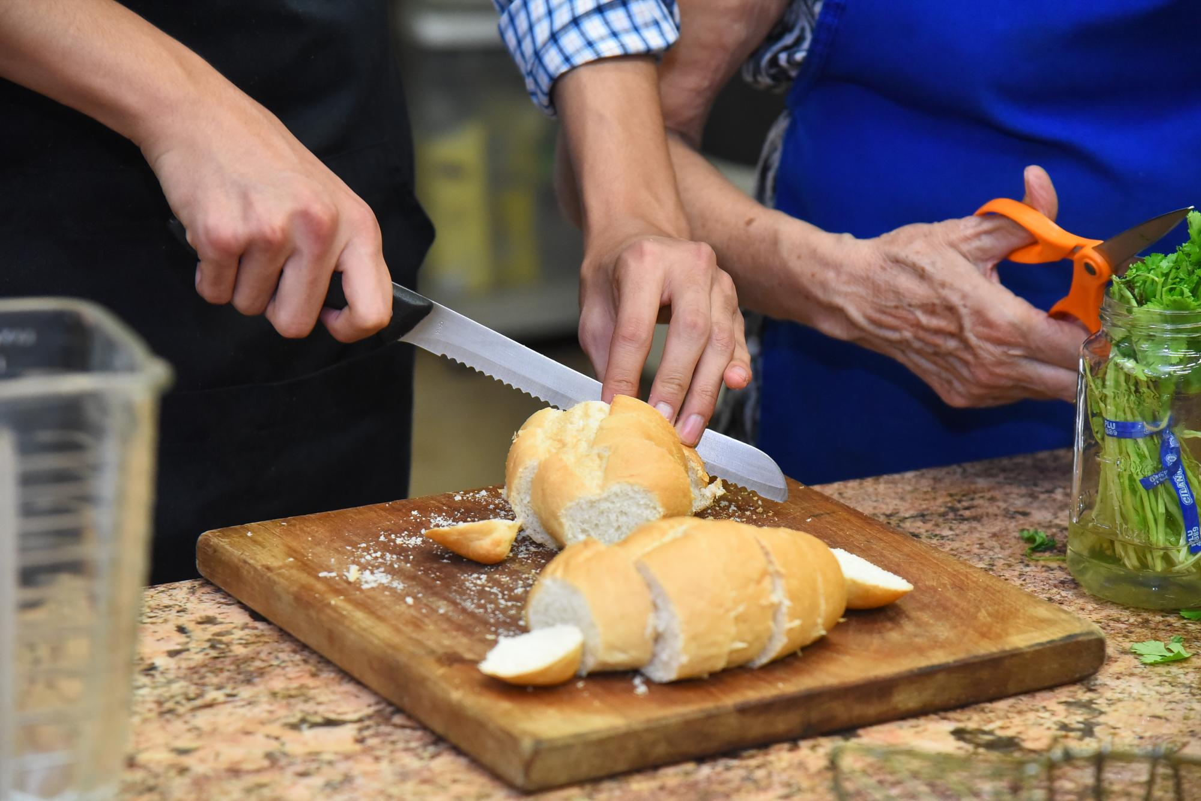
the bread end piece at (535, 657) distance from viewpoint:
79.7 centimetres.
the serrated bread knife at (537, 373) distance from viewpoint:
106.2 centimetres.
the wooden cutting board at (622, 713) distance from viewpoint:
78.7 centimetres.
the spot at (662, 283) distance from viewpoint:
106.2 centimetres.
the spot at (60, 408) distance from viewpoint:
66.8 centimetres.
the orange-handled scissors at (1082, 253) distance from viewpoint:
101.4 centimetres.
